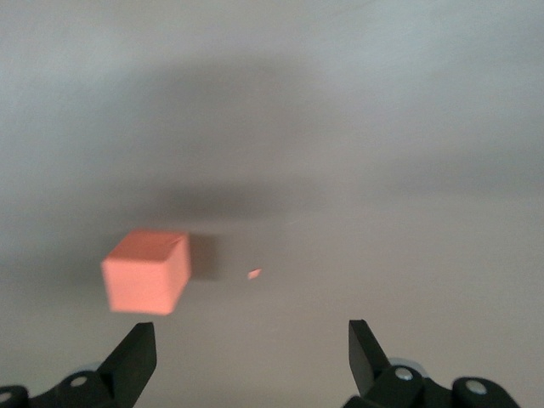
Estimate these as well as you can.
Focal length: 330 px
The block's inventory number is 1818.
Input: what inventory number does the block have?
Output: 1818
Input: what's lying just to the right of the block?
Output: A tiny orange fleck is lying to the right of the block.
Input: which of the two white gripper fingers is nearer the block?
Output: The left one is nearer, but the fingers are black, not white.
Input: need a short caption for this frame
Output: Orange block on a plain grey surface
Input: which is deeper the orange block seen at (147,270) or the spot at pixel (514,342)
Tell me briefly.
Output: The spot at pixel (514,342) is farther.
